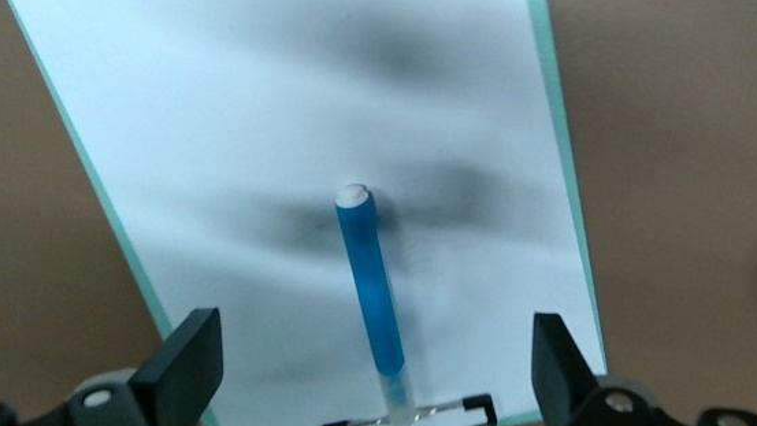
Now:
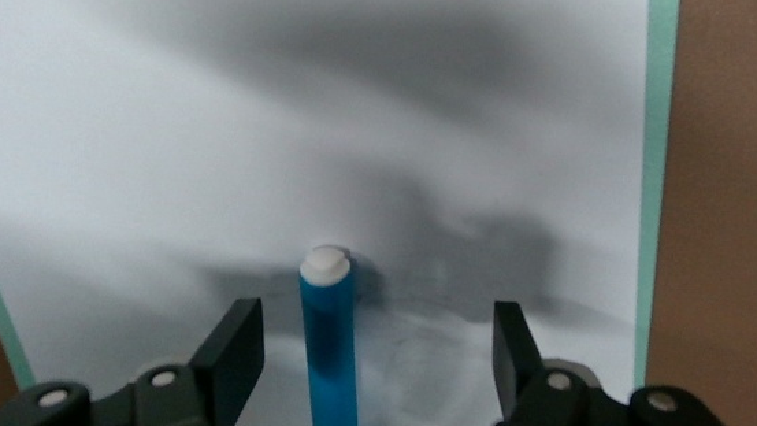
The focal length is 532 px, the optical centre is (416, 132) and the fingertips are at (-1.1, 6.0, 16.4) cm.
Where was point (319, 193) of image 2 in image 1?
[339, 148]
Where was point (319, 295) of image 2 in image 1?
[350, 215]
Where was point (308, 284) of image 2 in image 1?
[341, 207]
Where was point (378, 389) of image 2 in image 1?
[403, 281]
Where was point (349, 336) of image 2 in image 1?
[376, 243]
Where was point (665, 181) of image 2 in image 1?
[571, 134]
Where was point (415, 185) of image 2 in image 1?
[401, 141]
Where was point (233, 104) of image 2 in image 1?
[272, 92]
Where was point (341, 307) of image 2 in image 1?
[367, 224]
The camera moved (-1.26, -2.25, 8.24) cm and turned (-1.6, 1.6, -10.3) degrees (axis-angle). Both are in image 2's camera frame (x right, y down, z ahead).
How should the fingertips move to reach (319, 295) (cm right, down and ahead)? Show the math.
Match in image 1: (350, 215)
Lens distortion: small
Corrected for the turn = (350, 215) rotated by (1.6, -1.6, 10.3) degrees = (323, 186)
Disparity in y = 186 - 295 = -109 px
Pixels from centre = 186 - 132 = 54 px
Depth = (focal length * move down - pixels from centre * move ahead) / disparity = (532 * (-2.25) - 54 * 8.24) / (-109) = (-1197 - 444.96) / (-109) = -1641.96 / (-109) = 15.1 cm
Right of the camera = (x - centre x) * depth / focal length = (319 - 416) * 15.1 / 532 = -2.8 cm
Down from the camera = (y - centre y) * depth / focal length = (295 - 132) * 15.1 / 532 = 4.6 cm
From the fingertips = (right, down, depth) - fingertips = (-2.8, 4.6, 15.1) - (-1.1, 6.0, 16.4) = (-1.7, -1.4, -1.3) cm
Between the fingers? maybe
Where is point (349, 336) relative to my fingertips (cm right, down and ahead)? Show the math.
Match in image 1: (376, 243)
Lens distortion: small
Corrected for the turn = (376, 243) rotated by (1.6, -1.6, 10.3) degrees = (343, 218)
Disparity in y = 218 - 336 = -118 px
Pixels from centre = 218 - 132 = 86 px
Depth = (focal length * move down - pixels from centre * move ahead) / disparity = (532 * (-2.25) - 86 * 8.24) / (-118) = (-1197 - 708.64) / (-118) = -1905.64 / (-118) = 16.1 cm
Right of the camera = (x - centre x) * depth / focal length = (349 - 416) * 16.1 / 532 = -2.0 cm
Down from the camera = (y - centre y) * depth / focal length = (336 - 132) * 16.1 / 532 = 6.2 cm
From the fingertips = (right, down, depth) - fingertips = (-2.0, 6.2, 16.1) - (-1.1, 6.0, 16.4) = (-0.9, 0.2, -0.3) cm
Between the fingers? yes
